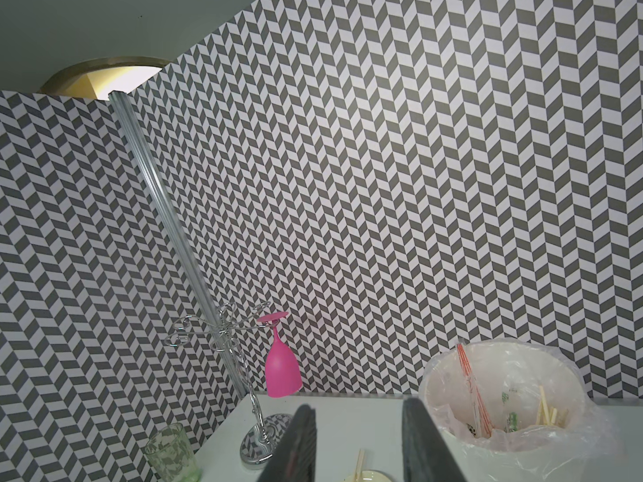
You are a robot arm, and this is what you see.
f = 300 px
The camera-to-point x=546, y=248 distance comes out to 522 mm.
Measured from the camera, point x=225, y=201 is 823 mm away.
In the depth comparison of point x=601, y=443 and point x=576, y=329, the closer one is point x=601, y=443.
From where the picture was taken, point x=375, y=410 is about 722 mm away.
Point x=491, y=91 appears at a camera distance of 493 mm.
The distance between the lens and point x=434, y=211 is 591 mm.
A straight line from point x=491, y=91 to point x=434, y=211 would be 216 mm long.
